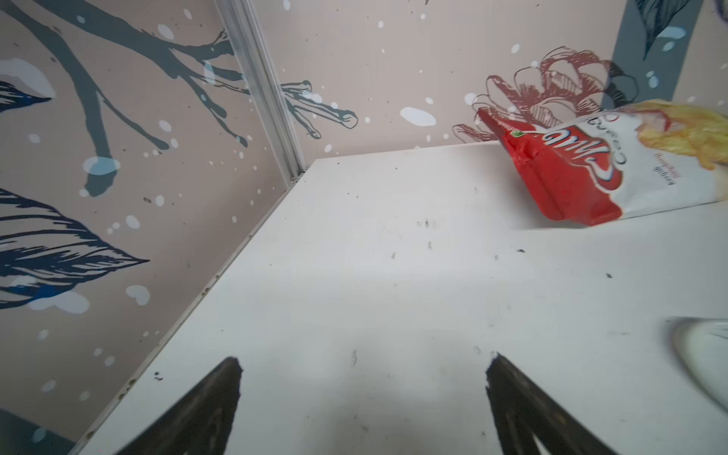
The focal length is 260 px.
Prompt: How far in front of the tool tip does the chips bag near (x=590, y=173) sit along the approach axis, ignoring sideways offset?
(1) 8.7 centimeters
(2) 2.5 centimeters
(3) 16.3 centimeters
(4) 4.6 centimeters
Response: 3

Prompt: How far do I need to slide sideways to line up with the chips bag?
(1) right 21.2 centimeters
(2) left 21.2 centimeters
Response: 1

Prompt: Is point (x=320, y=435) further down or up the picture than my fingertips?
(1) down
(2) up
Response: 1

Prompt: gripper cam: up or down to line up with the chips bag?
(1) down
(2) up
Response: 2

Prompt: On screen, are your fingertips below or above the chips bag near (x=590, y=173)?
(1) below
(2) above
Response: 1

